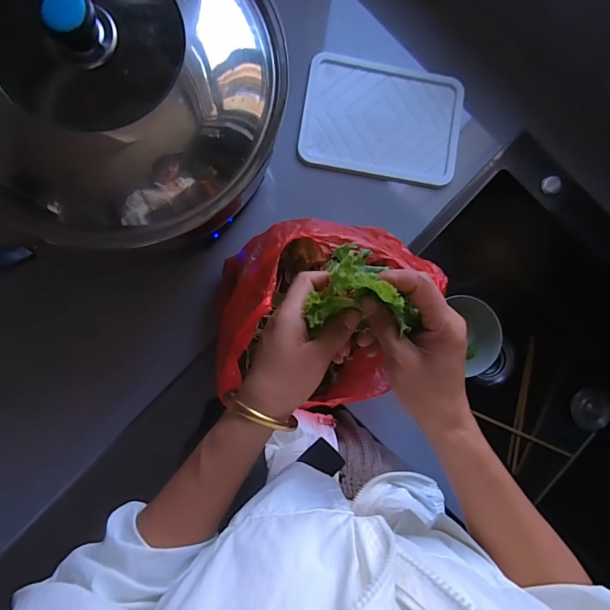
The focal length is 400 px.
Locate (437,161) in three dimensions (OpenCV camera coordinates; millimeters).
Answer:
(207, -225, 619)

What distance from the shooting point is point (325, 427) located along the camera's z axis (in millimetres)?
448

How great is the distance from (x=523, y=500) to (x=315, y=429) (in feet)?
0.681

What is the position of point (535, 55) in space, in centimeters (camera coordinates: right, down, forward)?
(39.4, -42.6, 67.5)

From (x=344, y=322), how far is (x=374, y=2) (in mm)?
807

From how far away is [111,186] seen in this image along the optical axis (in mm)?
419

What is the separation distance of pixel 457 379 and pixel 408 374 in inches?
1.33

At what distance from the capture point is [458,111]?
61.7 centimetres

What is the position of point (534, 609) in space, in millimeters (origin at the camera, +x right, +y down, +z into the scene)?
(143, 189, 246)

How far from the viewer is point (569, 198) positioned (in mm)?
694

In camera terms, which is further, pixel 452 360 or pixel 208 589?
pixel 452 360

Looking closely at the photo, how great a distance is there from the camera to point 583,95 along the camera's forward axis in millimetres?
656

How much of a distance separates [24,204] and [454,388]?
1.367ft

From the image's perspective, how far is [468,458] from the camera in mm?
278

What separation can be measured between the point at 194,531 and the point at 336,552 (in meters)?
0.118

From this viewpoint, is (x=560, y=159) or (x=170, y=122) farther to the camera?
(x=560, y=159)

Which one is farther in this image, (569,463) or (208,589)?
(569,463)

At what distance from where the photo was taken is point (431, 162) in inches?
24.42

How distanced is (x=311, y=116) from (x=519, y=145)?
33.3cm

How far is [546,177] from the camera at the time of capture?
629 millimetres

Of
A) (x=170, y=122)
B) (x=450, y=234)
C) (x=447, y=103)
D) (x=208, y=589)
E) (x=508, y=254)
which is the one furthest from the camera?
(x=450, y=234)

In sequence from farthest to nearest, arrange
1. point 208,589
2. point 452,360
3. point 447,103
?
point 447,103
point 452,360
point 208,589

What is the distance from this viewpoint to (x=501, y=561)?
0.295 meters
